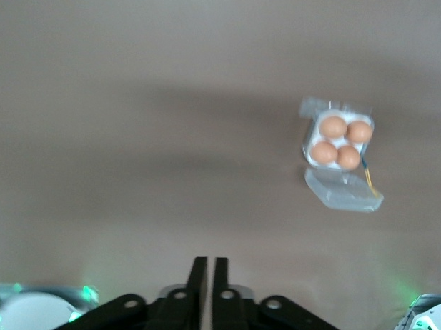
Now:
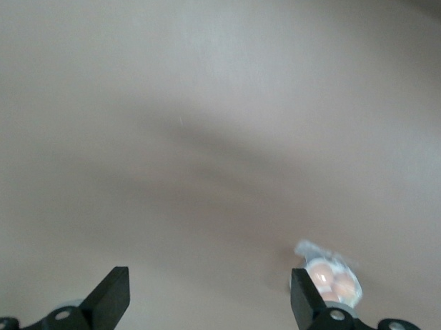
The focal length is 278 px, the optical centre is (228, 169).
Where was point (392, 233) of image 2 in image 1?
[402, 62]
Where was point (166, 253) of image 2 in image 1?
[165, 157]
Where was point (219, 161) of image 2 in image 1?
[186, 27]
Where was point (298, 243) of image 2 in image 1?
[301, 104]
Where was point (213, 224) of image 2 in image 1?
[203, 108]
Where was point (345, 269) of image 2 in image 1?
[359, 115]
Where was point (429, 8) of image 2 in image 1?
out of view
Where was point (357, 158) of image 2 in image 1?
out of view
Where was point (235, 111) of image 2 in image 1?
out of view
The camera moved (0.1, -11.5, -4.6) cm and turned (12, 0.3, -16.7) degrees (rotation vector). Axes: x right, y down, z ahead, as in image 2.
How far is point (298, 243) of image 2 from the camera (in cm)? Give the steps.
Same point in image 1: (301, 104)
Lens distortion: small
With the camera's turn undone = (301, 104) rotated by (-12, -0.3, 16.7) degrees = (305, 185)
Parallax in y = 185 - 243 = -58 px
Pixels from centre = 185 - 169 = 16 px
Depth = (focal length * move down - pixels from centre * move ahead) / parallax = (278 * (-11.5) - 16 * (-4.6)) / (-58) = (-3197 - (-73.6)) / (-58) = -3123.4 / (-58) = 53.9 cm
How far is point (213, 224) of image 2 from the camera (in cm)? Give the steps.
Same point in image 1: (203, 108)
Lens distortion: small
With the camera's turn undone = (203, 108) rotated by (-12, -0.3, 16.7) degrees = (212, 162)
Parallax in y = 162 - 224 = -62 px
Pixels from centre = 162 - 169 = -7 px
Depth = (focal length * move down - pixels from centre * move ahead) / parallax = (278 * (-11.5) - (-7) * (-4.6)) / (-62) = (-3197 - 32.2) / (-62) = -3229.2 / (-62) = 52.1 cm
